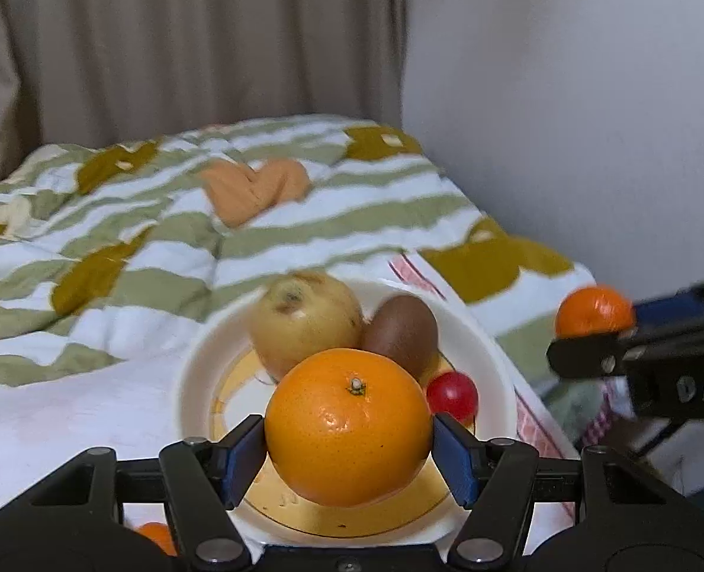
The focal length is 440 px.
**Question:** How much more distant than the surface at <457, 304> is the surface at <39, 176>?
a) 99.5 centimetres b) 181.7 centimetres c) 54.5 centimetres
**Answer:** c

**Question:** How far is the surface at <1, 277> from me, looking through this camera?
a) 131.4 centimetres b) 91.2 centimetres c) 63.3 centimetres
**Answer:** c

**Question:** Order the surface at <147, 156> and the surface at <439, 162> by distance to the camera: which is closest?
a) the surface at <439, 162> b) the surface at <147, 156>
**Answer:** b

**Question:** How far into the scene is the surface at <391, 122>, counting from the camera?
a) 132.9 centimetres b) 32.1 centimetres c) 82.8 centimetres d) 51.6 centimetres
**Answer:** a

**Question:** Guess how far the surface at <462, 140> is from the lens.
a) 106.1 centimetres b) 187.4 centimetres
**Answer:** a

